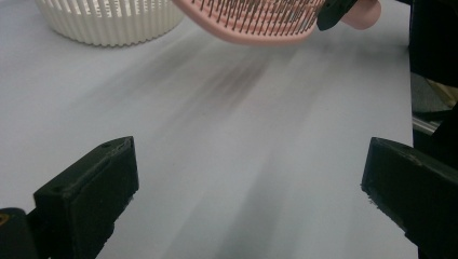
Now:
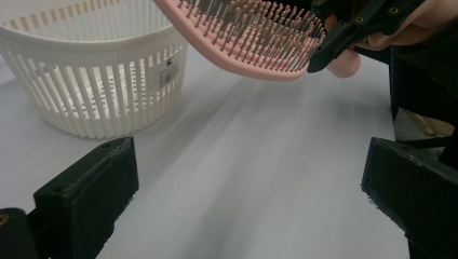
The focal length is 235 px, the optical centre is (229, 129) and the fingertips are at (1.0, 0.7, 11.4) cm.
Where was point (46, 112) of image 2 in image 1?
[57, 14]
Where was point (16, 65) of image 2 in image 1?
out of view
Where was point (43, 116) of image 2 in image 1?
[51, 22]
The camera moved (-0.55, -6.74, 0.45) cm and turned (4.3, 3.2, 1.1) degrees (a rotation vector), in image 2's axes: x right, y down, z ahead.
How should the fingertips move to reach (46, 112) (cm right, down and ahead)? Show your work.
In image 1: (57, 14)
Lens distortion: small
Corrected for the turn = (57, 14) rotated by (-4.3, -3.2, -1.1) degrees = (40, 34)
Parallax in y = 34 - 112 = -78 px
Pixels from centre = 34 - 129 = -95 px
Depth = (focal length * move down - pixels from centre * move ahead) / parallax = (235 * (-6.74) - (-95) * 0.45) / (-78) = (-1583.9 - (-42.75)) / (-78) = -1541.15 / (-78) = 19.8 cm
Right of the camera = (x - centre x) * depth / focal length = (46 - 229) * 19.8 / 235 = -15.4 cm
Down from the camera = (y - centre y) * depth / focal length = (112 - 129) * 19.8 / 235 = -1.4 cm
Offset = (right, down, depth) - fingertips = (-15.4, -1.4, 19.8) - (1.0, 0.7, 11.4) = (-16.4, -2.1, 8.4) cm
Would the fingertips close on that exact spot? no
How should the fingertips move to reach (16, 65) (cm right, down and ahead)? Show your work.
In image 1: out of view, so can't triangulate
Depth ~ 16.1 cm
Right of the camera ~ -14.7 cm
Down from the camera ~ -4.5 cm
Offset = (right, down, depth) - fingertips = (-14.7, -4.5, 16.1) - (1.0, 0.7, 11.4) = (-15.7, -5.2, 4.7) cm
Would the fingertips close on that exact spot? no
